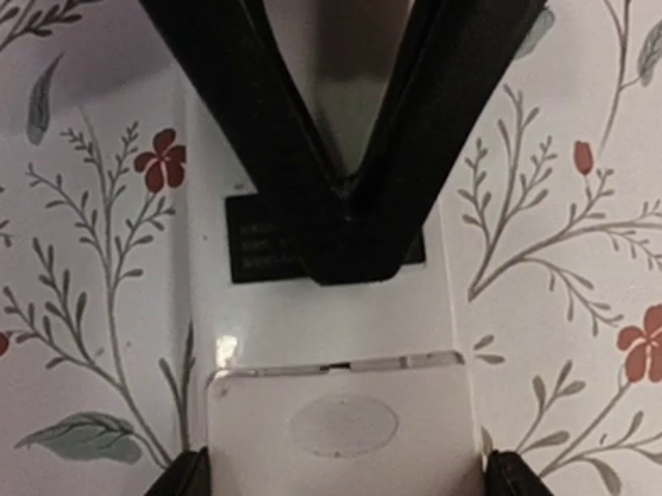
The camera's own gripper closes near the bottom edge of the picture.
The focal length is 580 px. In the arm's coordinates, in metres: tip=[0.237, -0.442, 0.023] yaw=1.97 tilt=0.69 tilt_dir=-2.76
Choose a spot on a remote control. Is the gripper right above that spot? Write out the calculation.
Remote control: at (336, 314)
Going straight down, the gripper lands at: (349, 485)
Error right in the picture ~ -0.003 m
Error up in the picture ~ 0.032 m
Picture right, in the arm's axes = (cos(yaw), sin(yaw)) = (cos(1.97), sin(1.97)) = (-0.389, 0.921)
Picture up, in the arm's axes = (-sin(yaw), cos(yaw)) = (-0.921, -0.389)
Move = error right * picture right + error up * picture up = -0.003 * (-0.389, 0.921) + 0.032 * (-0.921, -0.389) = (-0.028, -0.015) m
New position = tip + move = (0.237, -0.442) + (-0.028, -0.015) = (0.209, -0.457) m
Length of the move = sqrt((-0.028)**2 + (-0.015)**2) = 0.032 m
Lined up (within 0.02 m)? 0.032 >= 0.02, so no
